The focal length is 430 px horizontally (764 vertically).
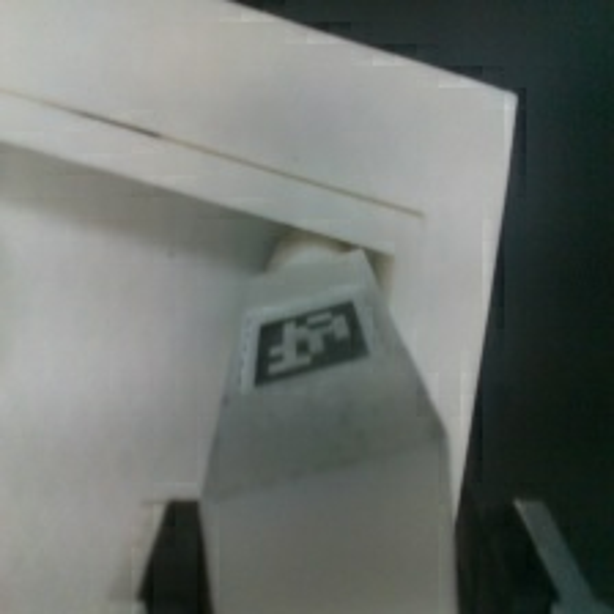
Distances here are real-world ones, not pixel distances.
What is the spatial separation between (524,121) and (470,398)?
0.182 ft

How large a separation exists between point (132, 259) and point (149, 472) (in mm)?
41

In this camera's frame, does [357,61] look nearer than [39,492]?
Yes

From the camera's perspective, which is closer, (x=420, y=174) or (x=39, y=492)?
(x=420, y=174)

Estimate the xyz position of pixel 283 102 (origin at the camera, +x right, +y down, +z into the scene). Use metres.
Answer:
(-0.007, -0.027, 0.105)

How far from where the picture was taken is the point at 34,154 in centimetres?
13.0

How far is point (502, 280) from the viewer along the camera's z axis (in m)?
0.144

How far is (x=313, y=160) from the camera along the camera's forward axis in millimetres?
107

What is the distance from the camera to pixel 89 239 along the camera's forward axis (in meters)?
0.136

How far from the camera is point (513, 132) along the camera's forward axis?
0.137 meters

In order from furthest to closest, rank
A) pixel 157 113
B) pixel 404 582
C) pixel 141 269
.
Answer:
pixel 141 269, pixel 157 113, pixel 404 582

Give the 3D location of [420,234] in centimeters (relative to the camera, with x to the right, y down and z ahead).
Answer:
(2.8, -1.0, 11.1)

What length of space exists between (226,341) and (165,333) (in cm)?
1.9

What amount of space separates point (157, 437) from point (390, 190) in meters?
0.089

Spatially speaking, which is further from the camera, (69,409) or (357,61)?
(69,409)

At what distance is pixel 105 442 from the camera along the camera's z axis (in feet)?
0.471

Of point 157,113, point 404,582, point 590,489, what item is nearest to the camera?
point 404,582

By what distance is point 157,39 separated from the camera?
4.01 inches

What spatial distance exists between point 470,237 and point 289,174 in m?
0.047

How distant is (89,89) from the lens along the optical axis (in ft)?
0.337

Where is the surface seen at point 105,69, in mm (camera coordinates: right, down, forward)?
(-48, -31, 102)

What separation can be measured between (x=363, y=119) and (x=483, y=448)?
0.085m

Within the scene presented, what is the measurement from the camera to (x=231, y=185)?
0.351 feet
